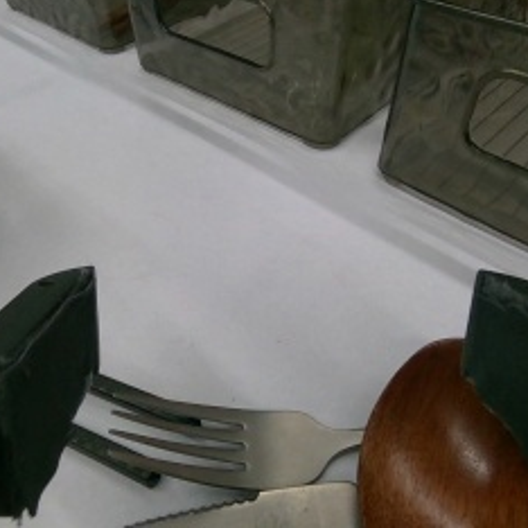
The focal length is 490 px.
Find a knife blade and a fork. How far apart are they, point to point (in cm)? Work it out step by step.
Knife blade: at (314, 506), depth ~ 13.0 cm
Fork: at (269, 452), depth ~ 14.1 cm
Offset in the image plane ~ 1.5 cm
Depth offset = 14.1 - 13.0 = 1.1 cm
Distance = sqrt(offset in the image plane**2 + depth offset**2) = sqrt(1.5**2 + 1.1**2) = 1.9 cm
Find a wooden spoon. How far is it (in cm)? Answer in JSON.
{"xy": [445, 474], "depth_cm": 11.3}
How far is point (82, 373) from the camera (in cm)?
8.4
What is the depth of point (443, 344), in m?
0.14
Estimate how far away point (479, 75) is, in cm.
16.4
